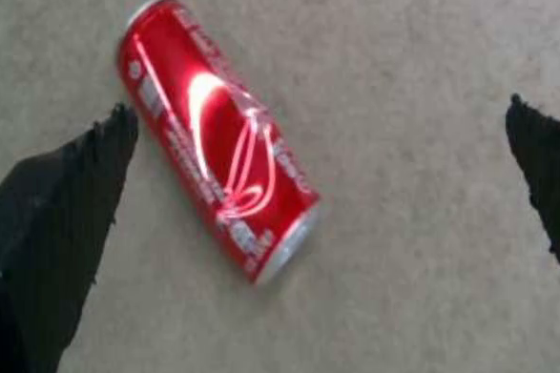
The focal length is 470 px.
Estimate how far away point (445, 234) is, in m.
0.330
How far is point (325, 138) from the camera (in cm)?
33.8
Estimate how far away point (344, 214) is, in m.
0.324
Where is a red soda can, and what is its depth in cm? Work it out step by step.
Pixel: (217, 134)
Opposite edges: (171, 164), (265, 107)
Size in pixels = √((265 − 171)² + (164 − 107)²) = 110 px
Actual size ≈ 6.3 cm
Distance = focal length × actual size / size in pixels = 470 × 6.3 / 110 = 26.9 cm
